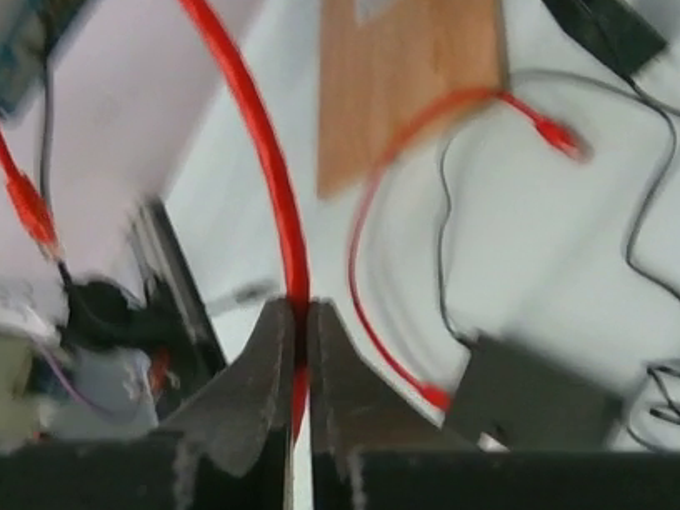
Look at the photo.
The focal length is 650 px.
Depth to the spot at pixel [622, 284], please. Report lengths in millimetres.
About 411 mm from the camera.
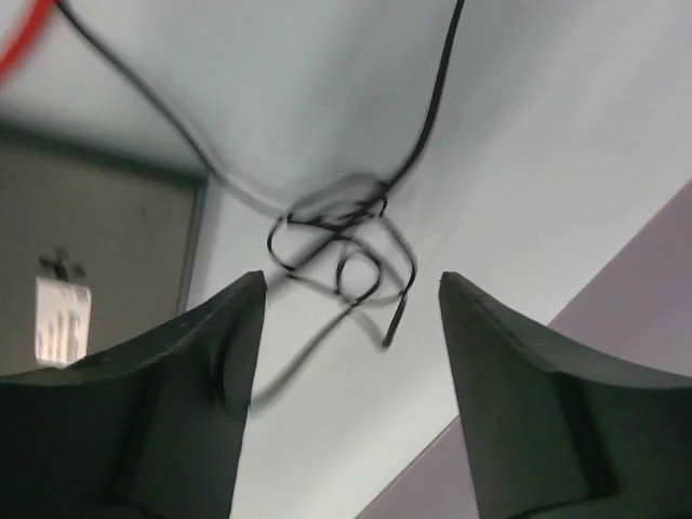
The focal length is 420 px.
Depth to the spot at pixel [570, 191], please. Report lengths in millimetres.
About 191 mm from the camera.
